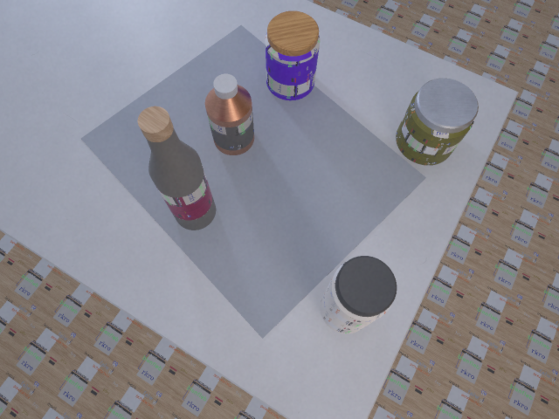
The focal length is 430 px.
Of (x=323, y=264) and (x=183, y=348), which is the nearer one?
(x=183, y=348)

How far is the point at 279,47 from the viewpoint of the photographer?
0.590 metres

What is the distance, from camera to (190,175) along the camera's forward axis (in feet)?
1.566

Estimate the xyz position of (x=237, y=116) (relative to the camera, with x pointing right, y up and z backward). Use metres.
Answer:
(-0.056, 0.124, -0.569)

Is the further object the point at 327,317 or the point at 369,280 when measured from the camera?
the point at 327,317

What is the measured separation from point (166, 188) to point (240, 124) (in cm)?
15.8

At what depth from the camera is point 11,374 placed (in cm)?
136.3

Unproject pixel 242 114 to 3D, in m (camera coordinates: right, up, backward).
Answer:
(-0.049, 0.126, -0.571)

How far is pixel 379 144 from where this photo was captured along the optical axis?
0.664 m

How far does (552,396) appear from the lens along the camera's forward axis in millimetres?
1357

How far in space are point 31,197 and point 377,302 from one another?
1.686 ft

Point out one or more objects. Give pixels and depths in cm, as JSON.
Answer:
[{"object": "jar", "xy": [292, 55], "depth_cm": 59.6}, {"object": "bottle", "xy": [230, 116], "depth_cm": 56.6}]

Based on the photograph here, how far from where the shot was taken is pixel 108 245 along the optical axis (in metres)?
0.599

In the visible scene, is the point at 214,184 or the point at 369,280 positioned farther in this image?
the point at 214,184

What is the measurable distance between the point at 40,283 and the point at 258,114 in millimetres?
1192

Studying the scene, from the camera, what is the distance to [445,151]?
0.610m

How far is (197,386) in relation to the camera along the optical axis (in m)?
1.356

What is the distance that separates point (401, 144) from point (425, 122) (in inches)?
2.99
